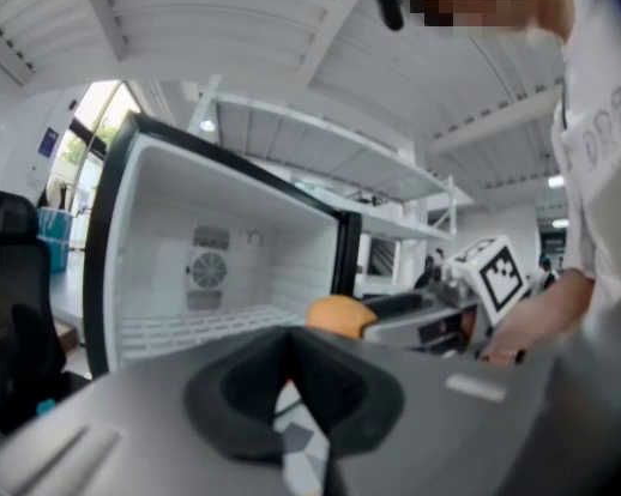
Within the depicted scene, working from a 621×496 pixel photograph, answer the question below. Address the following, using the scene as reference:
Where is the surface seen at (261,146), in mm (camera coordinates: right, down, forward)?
(-334, -727, 1145)

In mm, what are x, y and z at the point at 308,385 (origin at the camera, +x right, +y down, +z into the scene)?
(1, 76, 87)

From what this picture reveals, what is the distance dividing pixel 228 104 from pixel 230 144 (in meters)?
0.455

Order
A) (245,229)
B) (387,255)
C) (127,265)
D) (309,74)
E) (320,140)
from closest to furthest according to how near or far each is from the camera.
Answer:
1. (127,265)
2. (245,229)
3. (320,140)
4. (309,74)
5. (387,255)

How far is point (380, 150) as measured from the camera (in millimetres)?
1036

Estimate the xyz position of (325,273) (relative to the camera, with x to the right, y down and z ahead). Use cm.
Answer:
(3.3, 5.7, 40.0)

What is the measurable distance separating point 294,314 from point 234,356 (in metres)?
0.387

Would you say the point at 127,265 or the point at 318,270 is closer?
the point at 127,265

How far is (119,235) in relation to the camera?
0.355 ft

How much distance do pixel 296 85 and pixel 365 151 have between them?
1070 mm

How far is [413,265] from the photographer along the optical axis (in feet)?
5.944

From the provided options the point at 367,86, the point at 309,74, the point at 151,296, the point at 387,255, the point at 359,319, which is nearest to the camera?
the point at 359,319

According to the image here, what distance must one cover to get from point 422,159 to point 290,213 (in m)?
2.388

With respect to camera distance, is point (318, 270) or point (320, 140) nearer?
point (318, 270)

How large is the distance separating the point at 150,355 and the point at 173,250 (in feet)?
0.727

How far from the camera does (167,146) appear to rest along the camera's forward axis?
0.130 metres

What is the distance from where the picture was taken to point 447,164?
2.376 meters

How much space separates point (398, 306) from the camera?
24.0 centimetres

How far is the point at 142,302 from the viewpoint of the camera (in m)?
0.257

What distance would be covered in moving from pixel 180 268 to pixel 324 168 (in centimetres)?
135.4

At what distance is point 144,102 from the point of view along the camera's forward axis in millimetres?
2707

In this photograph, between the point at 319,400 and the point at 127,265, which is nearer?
the point at 319,400

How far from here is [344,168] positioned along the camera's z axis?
136.9cm
